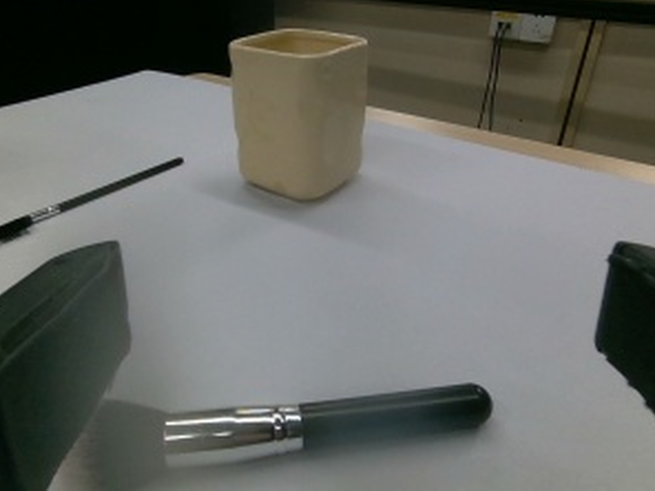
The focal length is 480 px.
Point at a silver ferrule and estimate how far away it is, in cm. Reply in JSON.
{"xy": [235, 434], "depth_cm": 18.0}
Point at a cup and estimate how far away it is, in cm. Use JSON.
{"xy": [297, 67], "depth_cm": 30.5}
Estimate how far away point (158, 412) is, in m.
0.204
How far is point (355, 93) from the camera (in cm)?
34.9
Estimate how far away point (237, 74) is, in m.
0.336
